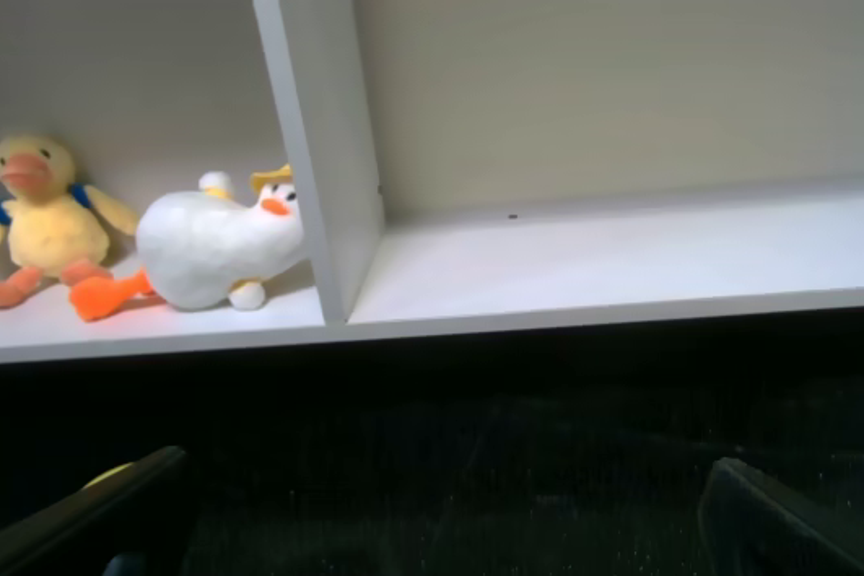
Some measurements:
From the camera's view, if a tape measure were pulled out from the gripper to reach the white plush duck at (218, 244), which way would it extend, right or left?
left
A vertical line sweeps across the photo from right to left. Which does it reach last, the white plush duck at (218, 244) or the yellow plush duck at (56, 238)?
the yellow plush duck
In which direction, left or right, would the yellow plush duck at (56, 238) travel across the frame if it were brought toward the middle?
right
